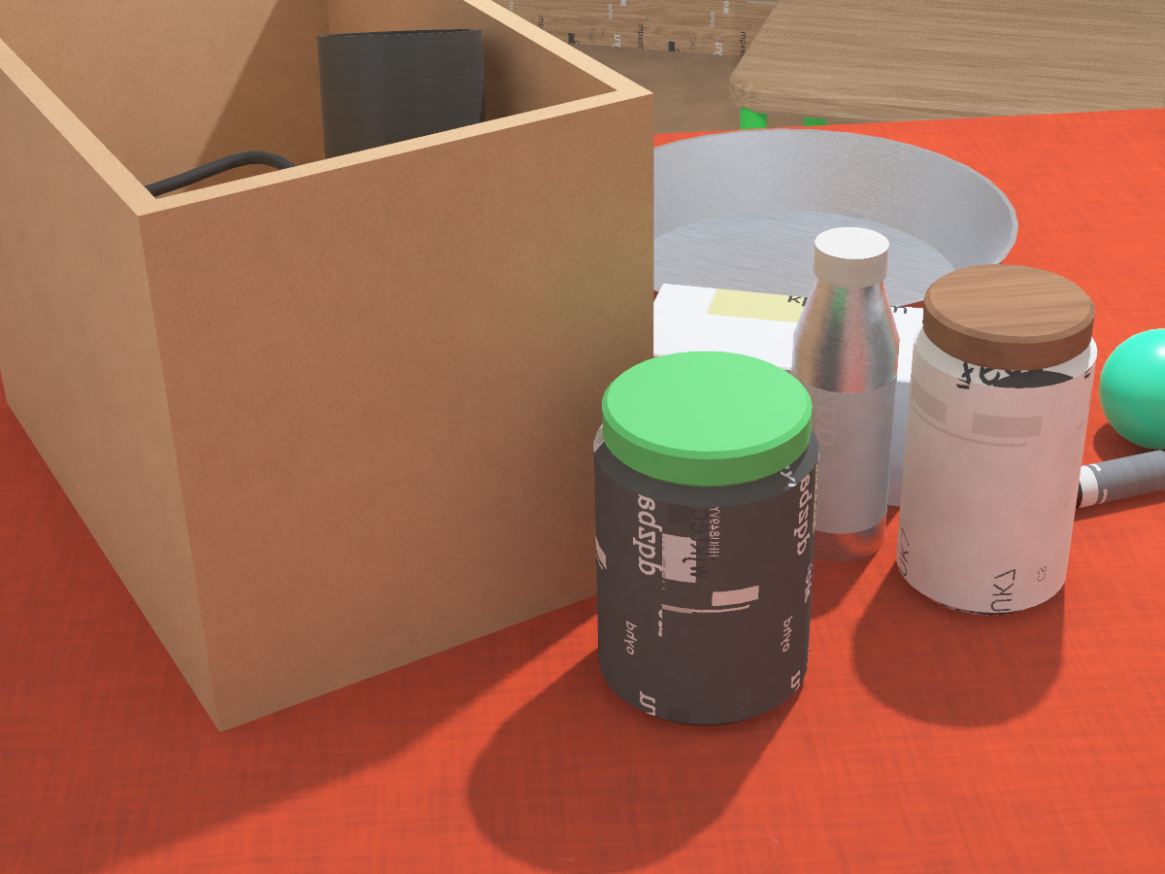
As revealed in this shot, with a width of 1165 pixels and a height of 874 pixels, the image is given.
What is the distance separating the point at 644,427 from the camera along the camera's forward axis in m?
0.675

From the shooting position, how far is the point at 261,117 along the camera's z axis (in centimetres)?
94.2

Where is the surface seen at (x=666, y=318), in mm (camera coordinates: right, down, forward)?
(39, -56, 873)

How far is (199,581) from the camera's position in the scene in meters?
0.692

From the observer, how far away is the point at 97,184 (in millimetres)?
650

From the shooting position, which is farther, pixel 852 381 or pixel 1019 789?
pixel 852 381

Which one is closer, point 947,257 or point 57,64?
point 57,64

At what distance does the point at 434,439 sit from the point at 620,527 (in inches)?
3.29

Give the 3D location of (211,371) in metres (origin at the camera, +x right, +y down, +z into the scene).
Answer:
(-0.130, -0.023, 0.655)

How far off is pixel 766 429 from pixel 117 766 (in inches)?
10.95

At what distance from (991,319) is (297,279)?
0.878ft

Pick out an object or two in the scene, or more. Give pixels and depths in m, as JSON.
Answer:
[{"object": "jar", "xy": [995, 437], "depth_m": 0.731}]

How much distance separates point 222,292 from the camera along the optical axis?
0.643m

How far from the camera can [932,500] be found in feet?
2.497

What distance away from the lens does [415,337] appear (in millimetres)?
693

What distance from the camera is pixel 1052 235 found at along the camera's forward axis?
3.586 feet

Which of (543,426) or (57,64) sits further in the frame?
(57,64)

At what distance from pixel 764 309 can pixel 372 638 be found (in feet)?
0.840
